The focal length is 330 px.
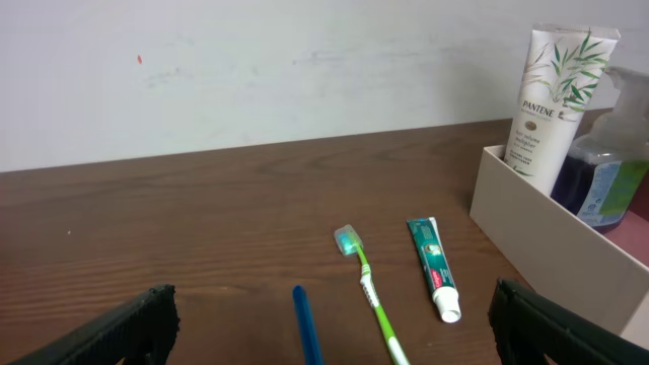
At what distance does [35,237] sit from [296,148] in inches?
15.33

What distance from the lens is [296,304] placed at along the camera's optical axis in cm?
30.0

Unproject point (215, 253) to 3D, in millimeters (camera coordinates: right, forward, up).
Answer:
(-127, 370, -80)

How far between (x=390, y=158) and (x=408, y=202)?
0.127 meters

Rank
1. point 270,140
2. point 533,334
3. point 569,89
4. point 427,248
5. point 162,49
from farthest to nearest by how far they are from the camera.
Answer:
point 270,140
point 162,49
point 427,248
point 569,89
point 533,334

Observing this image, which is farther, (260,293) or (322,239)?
(322,239)

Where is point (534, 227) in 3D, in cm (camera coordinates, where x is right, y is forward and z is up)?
(18.4, 29.1, -3.9)

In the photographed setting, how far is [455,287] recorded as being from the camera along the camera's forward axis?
0.308 m

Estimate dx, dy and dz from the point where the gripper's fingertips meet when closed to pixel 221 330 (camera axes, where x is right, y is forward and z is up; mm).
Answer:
(-92, 191, -95)

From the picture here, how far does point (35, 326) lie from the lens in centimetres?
29.8

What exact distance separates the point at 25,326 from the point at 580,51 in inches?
20.94

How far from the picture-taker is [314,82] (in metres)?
0.583

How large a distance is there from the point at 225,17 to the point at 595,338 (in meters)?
0.578

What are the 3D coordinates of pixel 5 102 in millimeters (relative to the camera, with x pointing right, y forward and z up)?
(-528, 534, 132)

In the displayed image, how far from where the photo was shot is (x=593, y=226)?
349 millimetres

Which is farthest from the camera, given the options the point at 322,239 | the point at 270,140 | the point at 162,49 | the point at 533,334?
the point at 270,140

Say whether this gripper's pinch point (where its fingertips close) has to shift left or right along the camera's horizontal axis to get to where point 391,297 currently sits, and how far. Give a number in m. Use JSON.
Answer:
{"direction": "right", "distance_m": 0.061}

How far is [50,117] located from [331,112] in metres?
0.483

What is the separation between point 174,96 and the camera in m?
0.565

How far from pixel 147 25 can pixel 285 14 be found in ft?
0.704

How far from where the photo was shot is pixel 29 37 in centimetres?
49.4

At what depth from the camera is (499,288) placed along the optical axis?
0.300 feet

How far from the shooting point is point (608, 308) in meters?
0.227

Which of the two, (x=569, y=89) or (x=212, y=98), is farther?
(x=212, y=98)

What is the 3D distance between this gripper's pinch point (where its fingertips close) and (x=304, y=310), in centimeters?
21.3

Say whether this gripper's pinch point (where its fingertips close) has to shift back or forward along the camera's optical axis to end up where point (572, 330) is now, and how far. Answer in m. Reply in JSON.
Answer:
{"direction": "back", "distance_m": 0.030}
